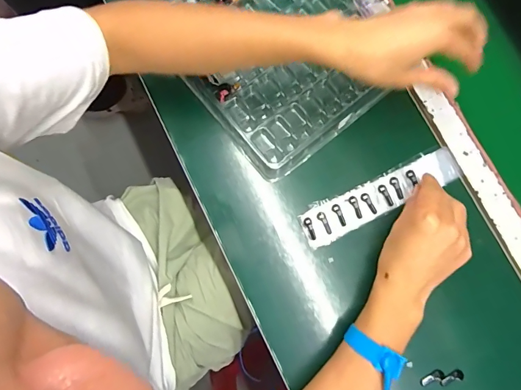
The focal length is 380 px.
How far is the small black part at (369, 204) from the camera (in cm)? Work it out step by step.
Opposite edges: (361, 194), (377, 212)
True size ~ 2.8 cm
Size in pixels = sqrt((377 - 361)**2 + (212 - 194)**2) = 24 px
Distance from the camera = focal length * true size / size in pixels = 380 * 2.8 / 24 = 44.3 cm
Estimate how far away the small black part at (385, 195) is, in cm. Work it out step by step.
Opposite edges: (380, 185), (390, 206)
True size ~ 2.9 cm
Size in pixels = sqrt((390 - 380)**2 + (206 - 185)**2) = 23 px
Distance from the camera = focal length * true size / size in pixels = 380 * 2.9 / 23 = 47.9 cm
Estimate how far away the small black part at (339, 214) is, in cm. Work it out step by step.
Opposite edges: (333, 204), (346, 224)
True size ~ 2.8 cm
Size in pixels = sqrt((346 - 333)**2 + (224 - 204)**2) = 24 px
Distance from the camera = focal length * true size / size in pixels = 380 * 2.8 / 24 = 44.3 cm
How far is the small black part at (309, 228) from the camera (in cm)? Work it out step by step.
Opposite edges: (306, 217), (312, 240)
True size ~ 2.7 cm
Size in pixels = sqrt((312 - 306)**2 + (240 - 217)**2) = 24 px
Distance from the camera = focal length * true size / size in pixels = 380 * 2.7 / 24 = 42.8 cm
